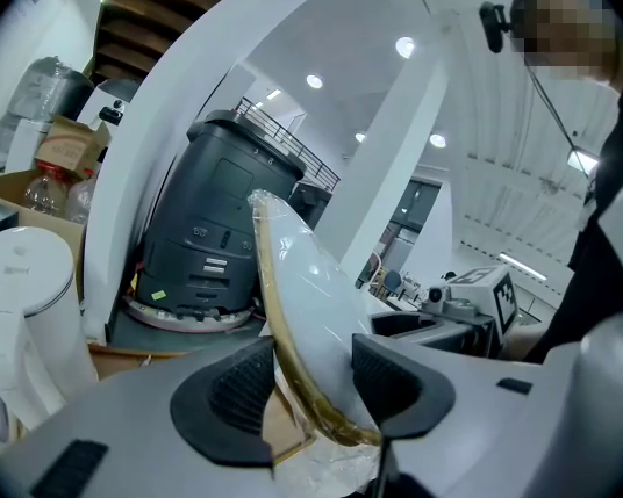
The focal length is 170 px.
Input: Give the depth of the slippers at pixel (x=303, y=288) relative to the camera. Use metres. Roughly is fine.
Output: The distance between the camera and the slippers at pixel (x=303, y=288) comes out to 0.11 m.
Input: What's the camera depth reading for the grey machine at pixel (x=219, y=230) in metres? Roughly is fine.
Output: The grey machine at pixel (x=219, y=230) appears at a camera distance of 0.70 m.
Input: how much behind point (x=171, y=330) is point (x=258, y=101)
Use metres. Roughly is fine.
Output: Seen from the camera, point (x=258, y=101) lies further off than point (x=171, y=330) by about 3.42 m.
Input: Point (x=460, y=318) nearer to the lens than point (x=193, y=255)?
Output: Yes.
